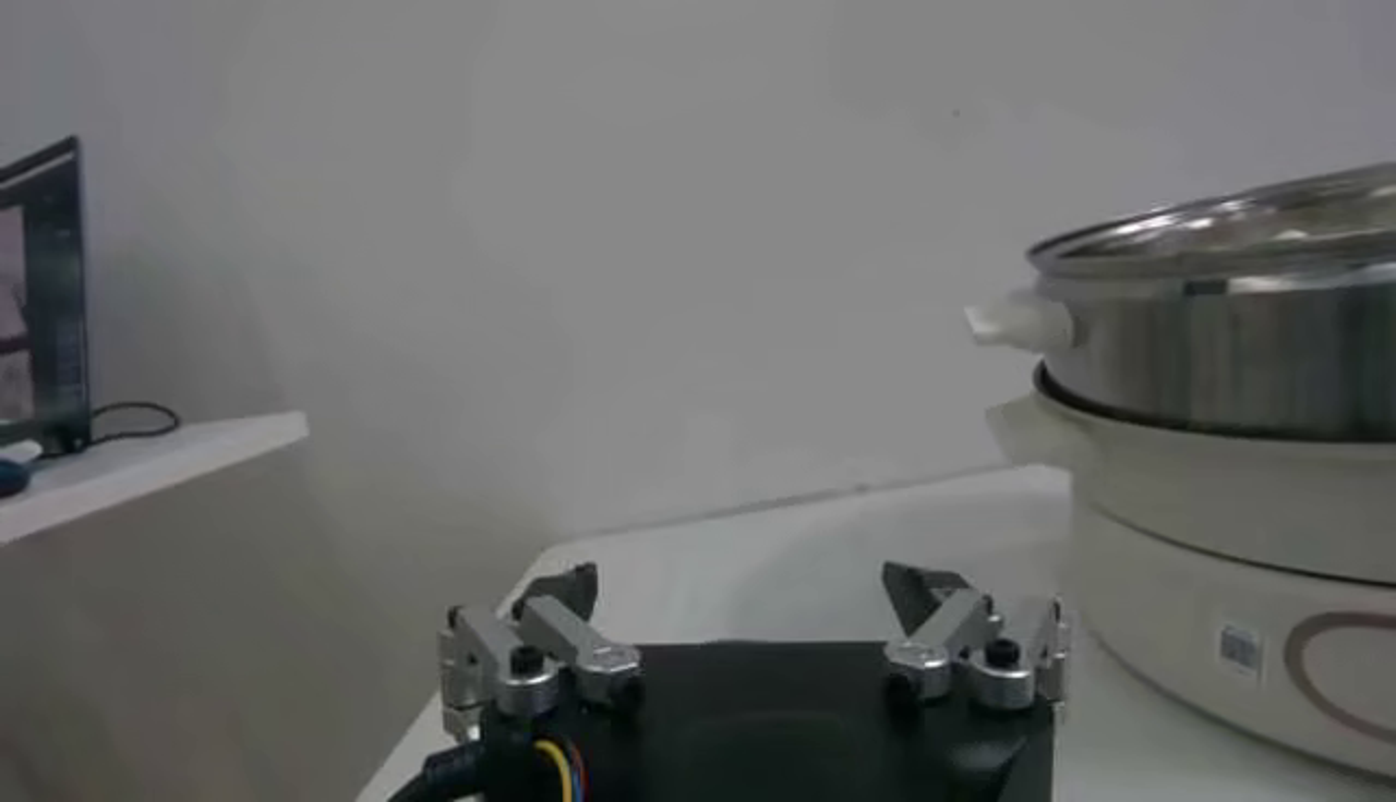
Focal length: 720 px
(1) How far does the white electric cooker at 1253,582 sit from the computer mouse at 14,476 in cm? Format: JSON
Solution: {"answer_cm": 58.9}
